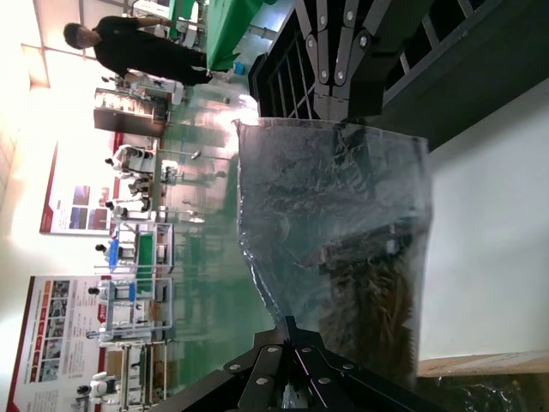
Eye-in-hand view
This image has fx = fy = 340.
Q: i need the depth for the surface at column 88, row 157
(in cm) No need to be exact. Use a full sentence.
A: The surface at column 88, row 157 sits 684 cm from the camera.
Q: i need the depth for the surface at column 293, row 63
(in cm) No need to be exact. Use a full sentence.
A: The surface at column 293, row 63 sits 63 cm from the camera.
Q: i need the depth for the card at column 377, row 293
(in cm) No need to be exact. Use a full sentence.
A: The card at column 377, row 293 sits 19 cm from the camera.
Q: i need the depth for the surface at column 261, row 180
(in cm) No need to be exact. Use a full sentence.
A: The surface at column 261, row 180 sits 19 cm from the camera.
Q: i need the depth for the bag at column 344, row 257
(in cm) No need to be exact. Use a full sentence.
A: The bag at column 344, row 257 sits 19 cm from the camera.
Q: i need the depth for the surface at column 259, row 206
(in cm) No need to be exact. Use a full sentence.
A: The surface at column 259, row 206 sits 19 cm from the camera.
